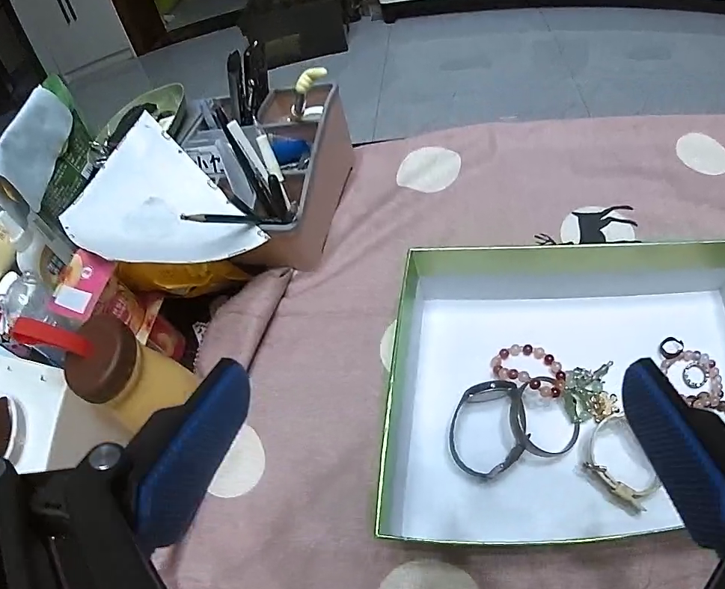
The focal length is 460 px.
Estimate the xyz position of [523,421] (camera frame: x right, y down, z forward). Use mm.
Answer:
(110, 93, 304)

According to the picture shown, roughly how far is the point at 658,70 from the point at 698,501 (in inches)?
63.77

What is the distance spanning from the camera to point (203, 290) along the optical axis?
1.382 ft

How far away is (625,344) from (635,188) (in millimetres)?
183

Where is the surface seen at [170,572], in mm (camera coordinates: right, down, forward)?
(-165, 231, 304)

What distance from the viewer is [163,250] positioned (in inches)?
14.11

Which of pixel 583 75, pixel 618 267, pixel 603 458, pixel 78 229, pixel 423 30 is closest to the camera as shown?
pixel 603 458

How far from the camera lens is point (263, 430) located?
1.206ft

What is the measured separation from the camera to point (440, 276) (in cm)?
35.9

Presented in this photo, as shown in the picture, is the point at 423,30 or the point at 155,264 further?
the point at 423,30

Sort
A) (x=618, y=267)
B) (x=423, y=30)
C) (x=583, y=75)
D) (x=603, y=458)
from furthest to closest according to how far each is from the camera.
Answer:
(x=423, y=30) → (x=583, y=75) → (x=618, y=267) → (x=603, y=458)

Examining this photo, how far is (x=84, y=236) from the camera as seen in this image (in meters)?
0.382

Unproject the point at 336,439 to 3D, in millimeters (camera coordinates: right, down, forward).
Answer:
(-23, 115, 351)

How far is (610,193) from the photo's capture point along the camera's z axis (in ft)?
1.343

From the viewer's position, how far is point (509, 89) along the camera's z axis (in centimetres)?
123.8

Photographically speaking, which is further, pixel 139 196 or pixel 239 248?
pixel 139 196

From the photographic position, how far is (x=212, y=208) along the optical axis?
0.401 meters

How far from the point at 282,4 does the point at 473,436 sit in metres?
1.675

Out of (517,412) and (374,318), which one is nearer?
(517,412)

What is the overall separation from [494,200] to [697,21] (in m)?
1.799

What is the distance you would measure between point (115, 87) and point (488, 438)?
2469 mm

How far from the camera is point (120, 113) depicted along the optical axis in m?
0.491

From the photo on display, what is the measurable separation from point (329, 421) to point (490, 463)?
0.422 ft
